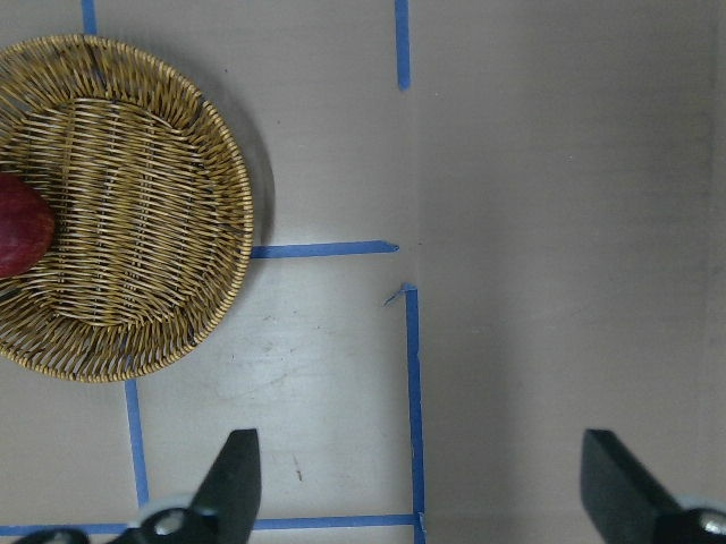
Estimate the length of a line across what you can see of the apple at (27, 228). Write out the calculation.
Real span: about 6.1 cm
Edge pixels: (27, 185), (27, 270)
Apparent span = 270 - 185 = 85 px
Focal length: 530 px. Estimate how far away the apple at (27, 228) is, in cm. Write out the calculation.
Depth = focal length * real span / apparent span = 530 * 6.1 / 85 = 38.0 cm
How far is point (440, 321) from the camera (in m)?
0.43
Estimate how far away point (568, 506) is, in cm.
44.8
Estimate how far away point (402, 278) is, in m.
0.42
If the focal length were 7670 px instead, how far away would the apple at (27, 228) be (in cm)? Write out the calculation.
Depth = focal length * real span / apparent span = 7670 * 6.1 / 85 = 550.4 cm
